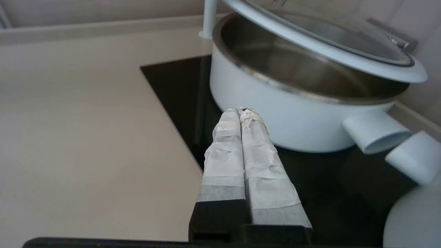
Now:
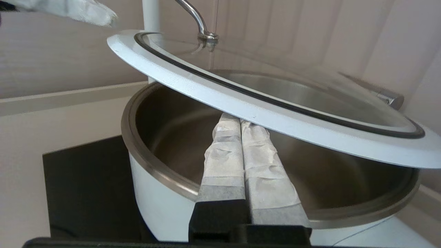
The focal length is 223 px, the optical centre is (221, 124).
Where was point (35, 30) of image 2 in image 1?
out of view
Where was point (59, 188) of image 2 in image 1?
[161, 88]
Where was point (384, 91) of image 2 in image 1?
[403, 36]
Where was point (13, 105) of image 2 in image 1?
[105, 29]
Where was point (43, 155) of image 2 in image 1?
[141, 67]
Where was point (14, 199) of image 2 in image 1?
[137, 91]
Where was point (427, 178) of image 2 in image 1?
[418, 107]
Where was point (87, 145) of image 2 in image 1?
[168, 63]
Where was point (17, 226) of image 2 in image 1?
[147, 105]
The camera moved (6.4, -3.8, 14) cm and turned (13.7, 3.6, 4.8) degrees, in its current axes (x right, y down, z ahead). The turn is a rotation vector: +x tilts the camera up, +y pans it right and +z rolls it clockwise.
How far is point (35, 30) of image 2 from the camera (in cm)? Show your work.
In image 1: out of view, so can't triangulate
Depth by eye ≈ 44.2 cm
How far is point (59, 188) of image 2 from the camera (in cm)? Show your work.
In image 1: (161, 88)
Lens distortion: small
Corrected for the turn = (161, 88) rotated by (-13.7, -3.6, -4.8) degrees = (146, 147)
Disparity in x = 146 - 59 = 87 px
Pixels from centre = 146 - 221 = -75 px
Depth = (focal length * move right - pixels from centre * move ahead) / disparity = (223 * 6.4 - (-75) * 14) / 87 = (1427.2 - (-1050)) / 87 = 2477.2 / 87 = 28.5 cm
